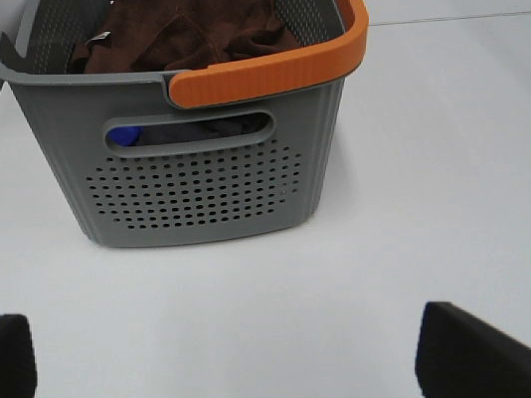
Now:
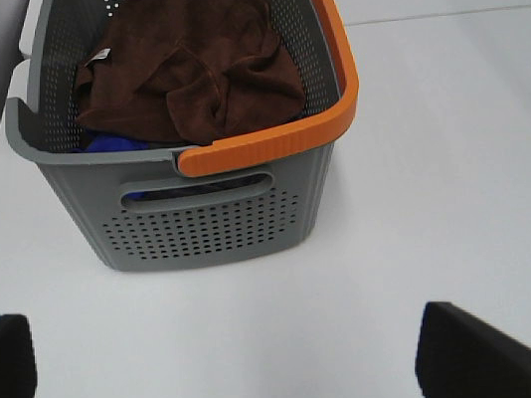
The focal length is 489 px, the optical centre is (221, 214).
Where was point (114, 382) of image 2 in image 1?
[90, 361]
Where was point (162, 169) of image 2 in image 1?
[152, 102]
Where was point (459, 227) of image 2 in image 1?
[476, 211]
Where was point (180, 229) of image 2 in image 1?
[171, 188]
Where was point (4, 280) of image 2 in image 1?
out of view
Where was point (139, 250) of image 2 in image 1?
[126, 215]
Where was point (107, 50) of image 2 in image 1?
[107, 32]
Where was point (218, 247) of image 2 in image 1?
[212, 217]
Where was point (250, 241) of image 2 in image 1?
[247, 212]
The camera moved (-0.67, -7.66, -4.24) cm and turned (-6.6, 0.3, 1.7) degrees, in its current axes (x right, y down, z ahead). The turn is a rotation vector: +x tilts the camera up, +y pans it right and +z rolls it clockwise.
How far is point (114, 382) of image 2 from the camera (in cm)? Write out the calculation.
Same point in image 1: (90, 361)
Lens distortion: small
Corrected for the turn = (90, 361) rotated by (6.6, -0.3, -1.7) degrees = (94, 305)
Parallax in y = 305 - 382 = -77 px
Pixels from centre = 305 - 214 = 91 px
Depth = (focal length * move down - pixels from centre * move ahead) / parallax = (489 * (-7.66) - 91 * (-4.24)) / (-77) = (-3745.74 - (-385.84)) / (-77) = -3359.9 / (-77) = 43.6 cm
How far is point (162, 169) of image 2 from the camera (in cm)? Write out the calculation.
Same point in image 1: (152, 102)
Lens distortion: small
Corrected for the turn = (152, 102) rotated by (6.6, -0.3, -1.7) degrees = (143, 43)
Parallax in y = 43 - 169 = -126 px
Pixels from centre = 43 - 214 = -171 px
Depth = (focal length * move down - pixels from centre * move ahead) / parallax = (489 * (-7.66) - (-171) * (-4.24)) / (-126) = (-3745.74 - 725.04) / (-126) = -4470.78 / (-126) = 35.5 cm
